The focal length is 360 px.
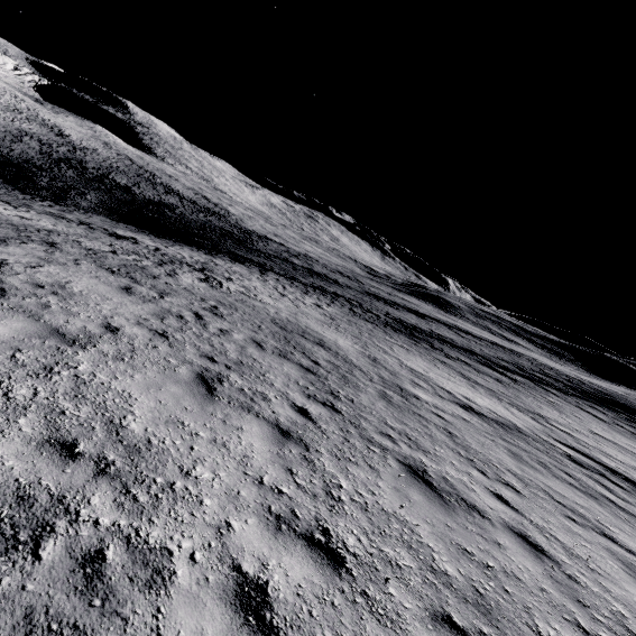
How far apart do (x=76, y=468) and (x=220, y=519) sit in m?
1.45

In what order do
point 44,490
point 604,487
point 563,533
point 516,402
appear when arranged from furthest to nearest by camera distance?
point 516,402 > point 604,487 > point 563,533 > point 44,490

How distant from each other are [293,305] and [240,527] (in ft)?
62.9

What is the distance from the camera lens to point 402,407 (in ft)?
33.5

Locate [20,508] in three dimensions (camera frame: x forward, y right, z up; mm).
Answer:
(2856, -2324, -1486)

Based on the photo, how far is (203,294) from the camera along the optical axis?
14.8m

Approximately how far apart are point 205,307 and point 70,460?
9.24m

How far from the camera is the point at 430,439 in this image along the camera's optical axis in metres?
8.61

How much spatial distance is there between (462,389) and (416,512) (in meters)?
13.6

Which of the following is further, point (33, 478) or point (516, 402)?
point (516, 402)

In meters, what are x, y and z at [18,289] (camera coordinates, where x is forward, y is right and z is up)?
(7.12, -6.00, 0.57)

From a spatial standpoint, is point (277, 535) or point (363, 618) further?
point (277, 535)

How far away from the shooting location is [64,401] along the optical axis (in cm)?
435

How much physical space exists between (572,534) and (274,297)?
18.4 metres

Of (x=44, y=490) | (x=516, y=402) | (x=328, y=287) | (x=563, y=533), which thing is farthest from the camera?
(x=328, y=287)

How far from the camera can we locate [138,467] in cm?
381

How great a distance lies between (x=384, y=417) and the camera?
28.6 feet

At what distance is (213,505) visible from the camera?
375 centimetres

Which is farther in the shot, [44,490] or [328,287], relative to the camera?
[328,287]

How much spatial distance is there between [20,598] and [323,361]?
961 cm

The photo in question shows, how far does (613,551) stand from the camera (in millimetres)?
6962

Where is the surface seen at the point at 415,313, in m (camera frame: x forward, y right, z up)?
(48.31, 13.10, 0.68)

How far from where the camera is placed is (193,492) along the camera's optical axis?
380 centimetres
